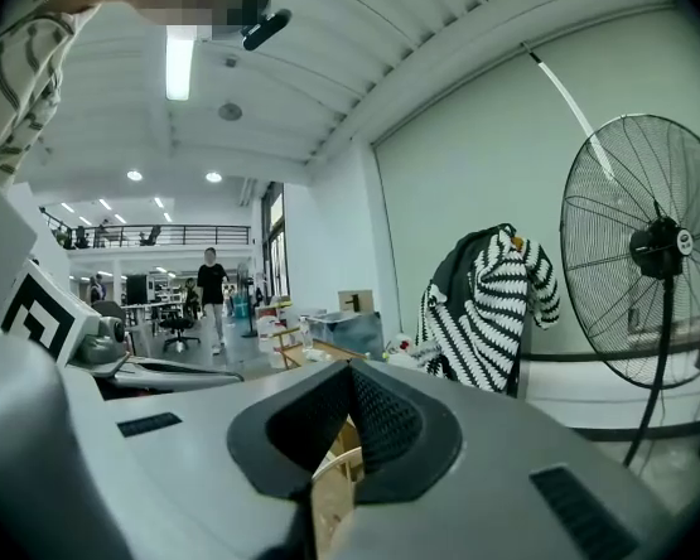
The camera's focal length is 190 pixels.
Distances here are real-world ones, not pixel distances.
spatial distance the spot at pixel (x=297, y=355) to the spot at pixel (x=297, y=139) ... 2.3 m.
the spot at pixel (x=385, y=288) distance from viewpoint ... 1.7 m.
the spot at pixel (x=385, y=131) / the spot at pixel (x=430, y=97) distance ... 0.6 m.
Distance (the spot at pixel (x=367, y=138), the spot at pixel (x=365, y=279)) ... 1.5 m.
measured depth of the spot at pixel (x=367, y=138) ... 1.7 m.
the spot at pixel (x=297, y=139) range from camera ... 1.9 m.
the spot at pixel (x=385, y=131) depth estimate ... 1.7 m.
